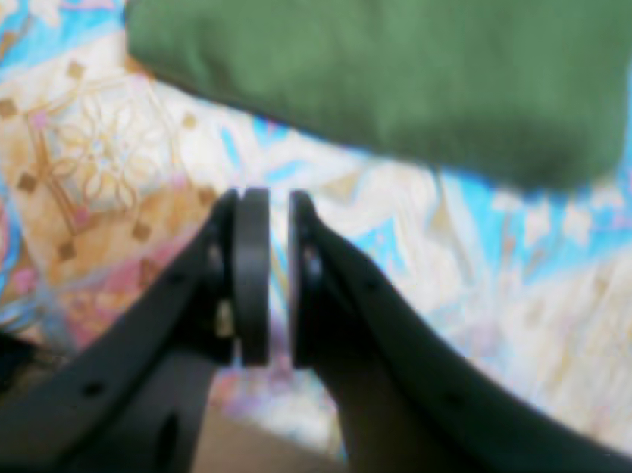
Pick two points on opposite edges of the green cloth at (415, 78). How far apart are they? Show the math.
Physical size ≈ 19.6 cm
Endpoints: (163, 78), (626, 78)
Size in the image = 626 − 163 = 463 px
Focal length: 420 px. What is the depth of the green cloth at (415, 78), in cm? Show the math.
Depth = focal length × physical size / size in the image = 420 × 19.6 / 463 = 17.8 cm
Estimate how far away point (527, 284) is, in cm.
18.0
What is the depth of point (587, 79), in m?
0.175
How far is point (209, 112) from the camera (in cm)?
17.2
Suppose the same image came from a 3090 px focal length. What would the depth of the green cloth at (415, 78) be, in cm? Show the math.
Depth = focal length × physical size / size in the image = 3090 × 19.6 / 463 = 130.8 cm
